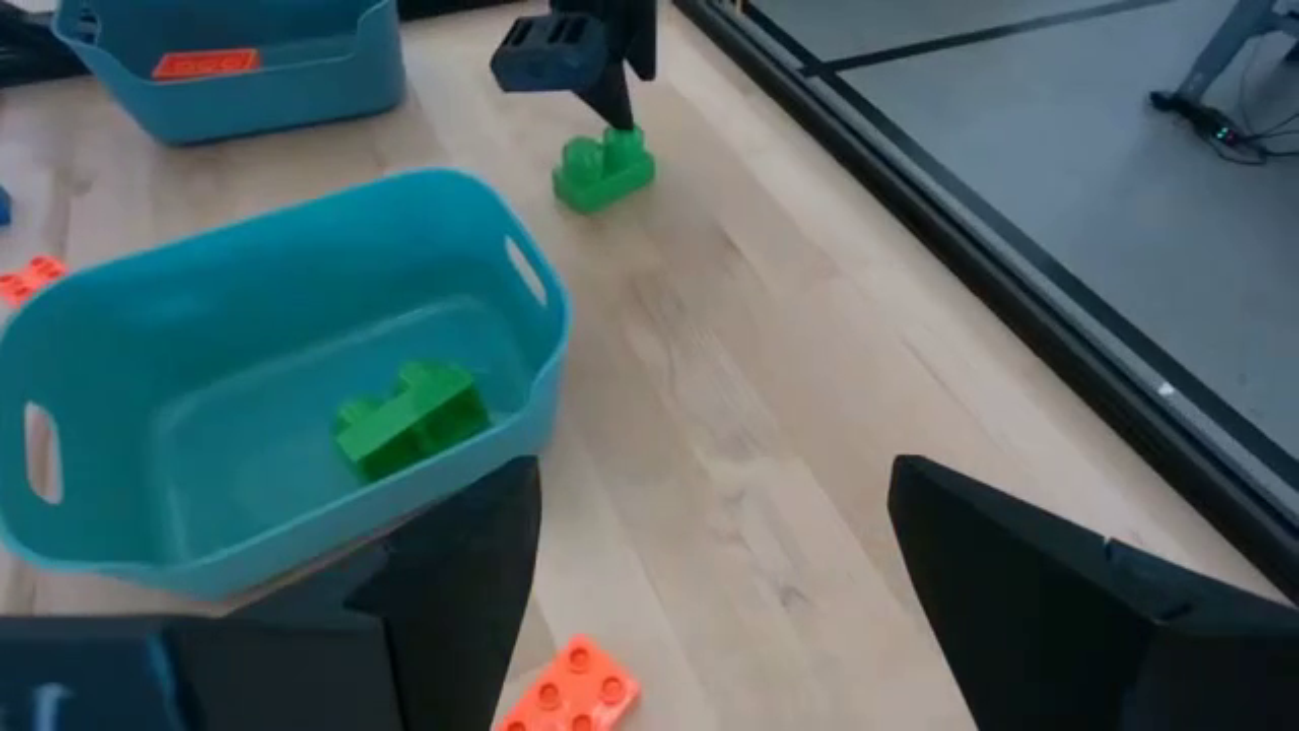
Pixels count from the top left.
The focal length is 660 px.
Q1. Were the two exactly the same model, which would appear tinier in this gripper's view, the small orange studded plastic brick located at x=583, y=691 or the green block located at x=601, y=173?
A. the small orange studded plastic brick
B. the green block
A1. B.

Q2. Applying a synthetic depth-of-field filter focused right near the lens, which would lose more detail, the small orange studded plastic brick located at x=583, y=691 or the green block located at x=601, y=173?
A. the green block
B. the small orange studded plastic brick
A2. A.

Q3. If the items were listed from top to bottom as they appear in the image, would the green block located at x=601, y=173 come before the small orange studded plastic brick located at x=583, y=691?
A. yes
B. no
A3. A.

